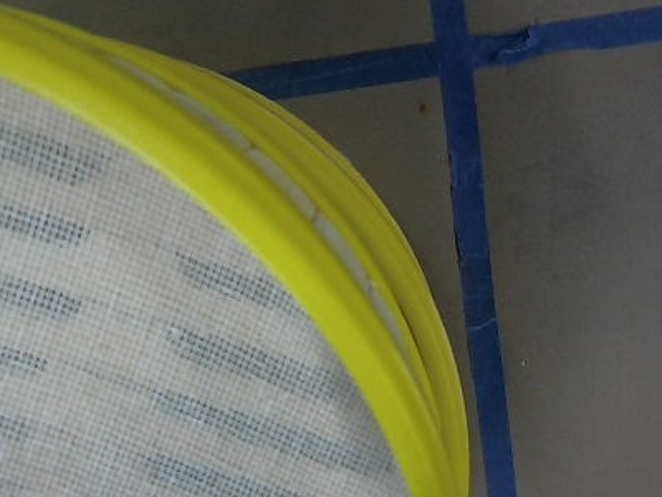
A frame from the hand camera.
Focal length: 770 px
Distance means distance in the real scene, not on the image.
> What distance separates the spot at pixel [53, 133] from the spot at pixel [229, 202]?
43 mm.
> Is the spot at pixel [229, 202] located more distant from the camera compared to the spot at pixel [53, 133]? Answer yes or no.
No.
> Pick the nearer of the spot at pixel [239, 133] and the spot at pixel [429, 171].
The spot at pixel [239, 133].
> I want to know how far the spot at pixel [649, 83] is from the camera.
231 mm.
